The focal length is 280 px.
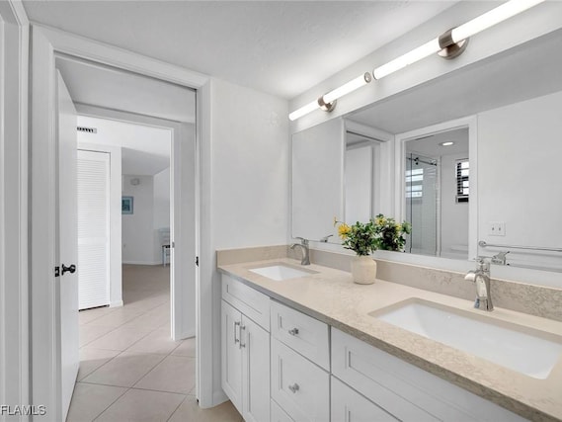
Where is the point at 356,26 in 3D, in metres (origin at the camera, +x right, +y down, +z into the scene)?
(0.36, -0.89, 1.32)

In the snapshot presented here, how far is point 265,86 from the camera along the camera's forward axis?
198cm

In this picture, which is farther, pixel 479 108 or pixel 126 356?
pixel 126 356

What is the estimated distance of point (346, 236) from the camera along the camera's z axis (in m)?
1.50

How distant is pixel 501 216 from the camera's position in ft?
3.45

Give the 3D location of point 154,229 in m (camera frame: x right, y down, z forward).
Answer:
(-3.11, 0.46, 7.01)

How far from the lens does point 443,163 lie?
1254 millimetres

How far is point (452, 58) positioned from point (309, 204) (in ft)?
3.89

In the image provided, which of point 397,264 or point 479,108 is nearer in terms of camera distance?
point 479,108

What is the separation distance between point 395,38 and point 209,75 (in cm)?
115

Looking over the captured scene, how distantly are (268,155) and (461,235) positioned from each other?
54.2 inches

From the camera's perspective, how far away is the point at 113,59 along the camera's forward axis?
1558 mm

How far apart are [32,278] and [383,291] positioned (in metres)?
1.66

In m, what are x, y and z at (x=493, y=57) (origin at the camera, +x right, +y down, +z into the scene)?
(0.84, -0.61, 1.06)

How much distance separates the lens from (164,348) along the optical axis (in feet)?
8.41

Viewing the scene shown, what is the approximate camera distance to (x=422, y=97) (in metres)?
1.32

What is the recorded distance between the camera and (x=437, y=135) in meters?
1.29

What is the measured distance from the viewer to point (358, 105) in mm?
1634

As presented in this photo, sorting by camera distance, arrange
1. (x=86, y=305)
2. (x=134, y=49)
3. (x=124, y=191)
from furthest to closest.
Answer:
(x=124, y=191) → (x=86, y=305) → (x=134, y=49)

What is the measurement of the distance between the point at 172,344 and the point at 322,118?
7.90 ft

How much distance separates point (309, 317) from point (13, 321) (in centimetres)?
126

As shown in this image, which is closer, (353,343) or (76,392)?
(353,343)

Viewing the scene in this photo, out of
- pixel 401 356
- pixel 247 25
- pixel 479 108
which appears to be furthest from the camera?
pixel 247 25
